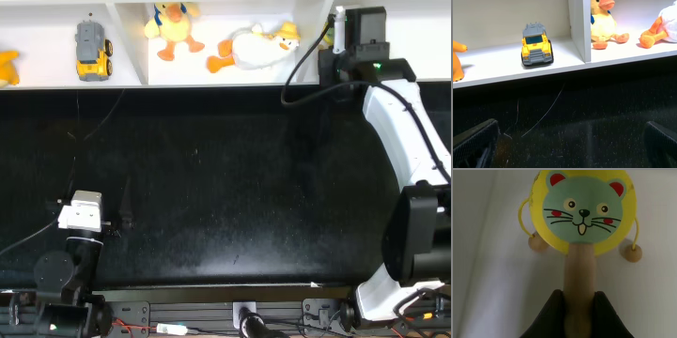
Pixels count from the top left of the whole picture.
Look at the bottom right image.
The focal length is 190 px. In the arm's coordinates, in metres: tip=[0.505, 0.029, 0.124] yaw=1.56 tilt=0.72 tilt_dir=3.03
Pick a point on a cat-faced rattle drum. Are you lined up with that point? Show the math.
Cat-faced rattle drum: at (582, 214)
Going straight down, the gripper lands at: (578, 293)
Error right in the image ≈ 0.000 m
Error up in the image ≈ 0.038 m
Image right, in the arm's axes = (cos(yaw), sin(yaw)) = (cos(1.56), sin(1.56)) = (0.011, 1.000)
Image up, in the arm's axes = (-sin(yaw), cos(yaw)) = (-1.000, 0.011)
Move = error right · image right + error up · image up = 0.000 · (0.011, 1.000) + 0.038 · (-1.000, 0.011) = (-0.038, 0.000) m
New position = tip + move = (0.505, 0.029) + (-0.038, 0.000) = (0.467, 0.029) m
Distance to move = √((-0.038)² + 0.000²) = 0.038 m
Lined up (within 0.02 m)? 0.038 ≥ 0.02, so no
